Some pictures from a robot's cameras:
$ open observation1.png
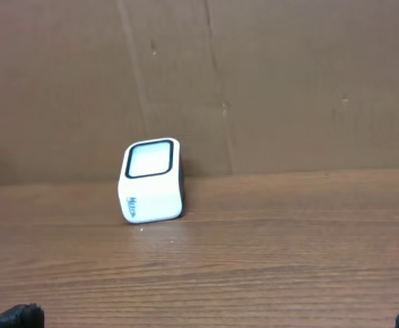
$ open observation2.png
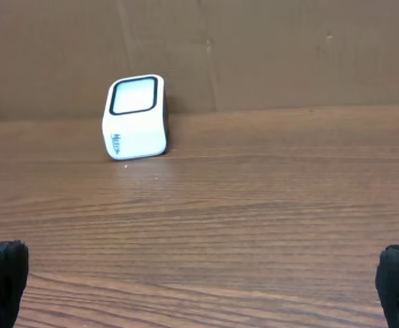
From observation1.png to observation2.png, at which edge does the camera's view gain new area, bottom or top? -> bottom
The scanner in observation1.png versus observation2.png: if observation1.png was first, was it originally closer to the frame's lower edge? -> yes
